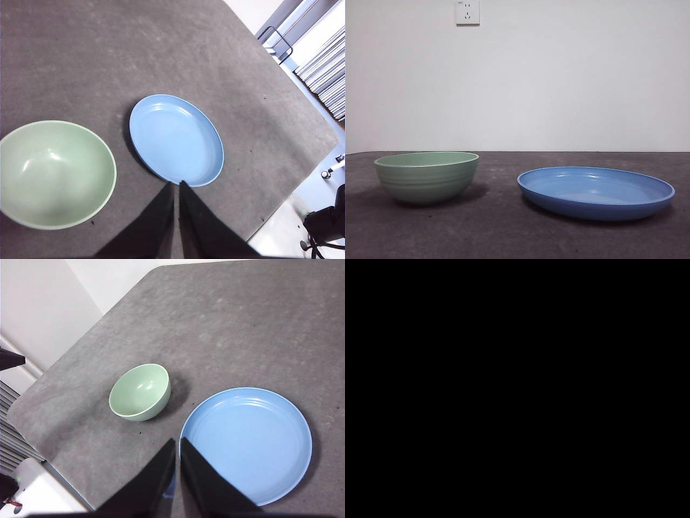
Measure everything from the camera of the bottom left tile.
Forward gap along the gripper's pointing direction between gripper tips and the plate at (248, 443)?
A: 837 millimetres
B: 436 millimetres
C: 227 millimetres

C

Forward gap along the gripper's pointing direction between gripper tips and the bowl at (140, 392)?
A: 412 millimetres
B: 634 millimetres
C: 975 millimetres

A

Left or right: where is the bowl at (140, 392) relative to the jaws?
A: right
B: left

B

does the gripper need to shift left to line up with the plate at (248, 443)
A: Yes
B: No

B

